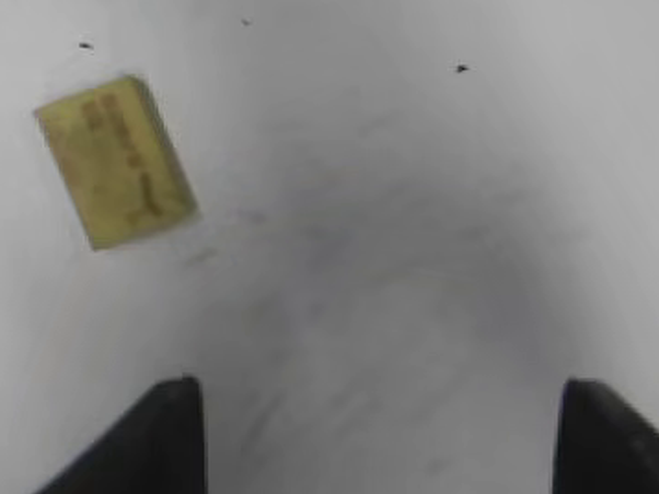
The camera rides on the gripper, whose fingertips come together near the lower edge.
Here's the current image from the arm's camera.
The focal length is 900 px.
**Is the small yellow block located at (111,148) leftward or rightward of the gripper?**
Confirmed: left.

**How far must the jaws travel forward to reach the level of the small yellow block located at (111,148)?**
The small yellow block located at (111,148): 76 millimeters.

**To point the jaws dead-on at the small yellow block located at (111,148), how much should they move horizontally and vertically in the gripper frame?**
Move 54 millimeters to the left and 20 millimeters up.

